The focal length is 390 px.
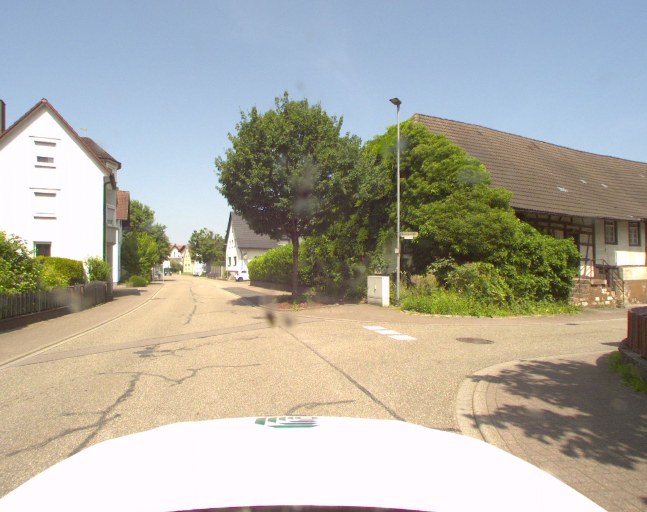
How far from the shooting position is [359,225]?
2150 centimetres

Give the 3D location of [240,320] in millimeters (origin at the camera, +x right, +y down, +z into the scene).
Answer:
(-2516, 1899, 11307)

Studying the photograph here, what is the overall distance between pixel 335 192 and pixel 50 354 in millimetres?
9520

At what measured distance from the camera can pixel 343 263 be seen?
2231cm

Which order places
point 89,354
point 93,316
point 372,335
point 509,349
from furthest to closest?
1. point 93,316
2. point 372,335
3. point 509,349
4. point 89,354

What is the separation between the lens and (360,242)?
21.7m

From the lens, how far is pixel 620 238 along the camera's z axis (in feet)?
69.1

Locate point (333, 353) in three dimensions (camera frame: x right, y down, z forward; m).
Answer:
(0.14, 1.74, 7.00)

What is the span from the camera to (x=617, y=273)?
69.3ft

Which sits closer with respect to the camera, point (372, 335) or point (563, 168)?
point (372, 335)

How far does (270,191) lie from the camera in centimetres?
1399

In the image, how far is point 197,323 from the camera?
1069 centimetres

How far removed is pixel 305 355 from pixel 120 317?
28.4ft

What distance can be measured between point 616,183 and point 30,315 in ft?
93.7

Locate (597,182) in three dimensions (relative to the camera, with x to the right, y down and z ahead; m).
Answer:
(14.43, -3.85, 22.65)

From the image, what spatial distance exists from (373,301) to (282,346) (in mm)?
8851

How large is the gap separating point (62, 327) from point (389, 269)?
14.9 meters

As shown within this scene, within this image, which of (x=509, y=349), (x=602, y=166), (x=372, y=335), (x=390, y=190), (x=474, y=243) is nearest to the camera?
(x=509, y=349)

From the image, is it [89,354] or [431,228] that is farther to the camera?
[431,228]

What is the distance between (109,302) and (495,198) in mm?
17019

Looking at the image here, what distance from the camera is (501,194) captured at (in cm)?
1465

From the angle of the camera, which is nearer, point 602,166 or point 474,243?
point 474,243

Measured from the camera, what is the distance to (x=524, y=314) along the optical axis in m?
14.5
